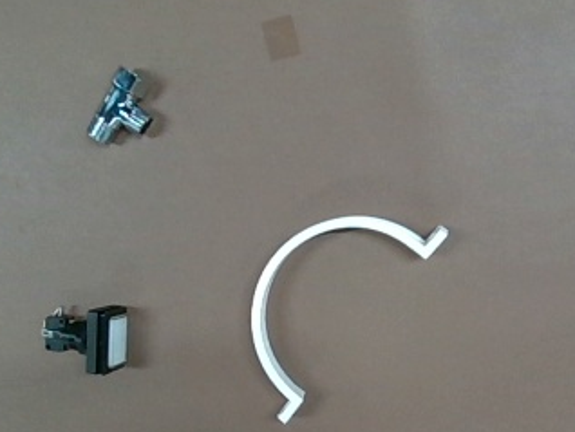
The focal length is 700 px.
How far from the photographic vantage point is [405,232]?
0.535 meters

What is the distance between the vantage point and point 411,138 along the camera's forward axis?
0.545 m

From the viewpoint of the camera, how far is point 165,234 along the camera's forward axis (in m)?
0.571

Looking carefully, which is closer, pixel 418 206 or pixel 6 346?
pixel 418 206

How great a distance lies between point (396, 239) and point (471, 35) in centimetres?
16.4

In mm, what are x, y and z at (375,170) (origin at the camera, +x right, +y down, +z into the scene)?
(69, -34, 549)

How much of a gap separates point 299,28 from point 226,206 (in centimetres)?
14.6

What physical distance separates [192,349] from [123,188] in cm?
13.7

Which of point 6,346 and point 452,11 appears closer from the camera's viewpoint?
point 452,11

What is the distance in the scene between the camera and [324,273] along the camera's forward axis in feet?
1.825

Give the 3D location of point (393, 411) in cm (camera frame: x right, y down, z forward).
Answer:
(8.5, 15.9, 55.2)

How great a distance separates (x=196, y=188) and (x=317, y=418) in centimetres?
20.7

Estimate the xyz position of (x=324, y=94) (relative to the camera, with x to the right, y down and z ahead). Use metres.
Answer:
(0.030, -0.091, 0.553)

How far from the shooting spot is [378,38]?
54.6 centimetres

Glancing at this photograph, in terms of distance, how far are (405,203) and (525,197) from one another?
0.094m

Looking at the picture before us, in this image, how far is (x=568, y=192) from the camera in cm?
53.0

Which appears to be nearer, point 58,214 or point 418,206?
point 418,206

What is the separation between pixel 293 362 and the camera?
56.1 cm

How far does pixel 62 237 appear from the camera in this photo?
582mm

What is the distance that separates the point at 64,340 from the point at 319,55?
0.297 meters

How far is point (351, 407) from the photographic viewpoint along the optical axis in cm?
55.6
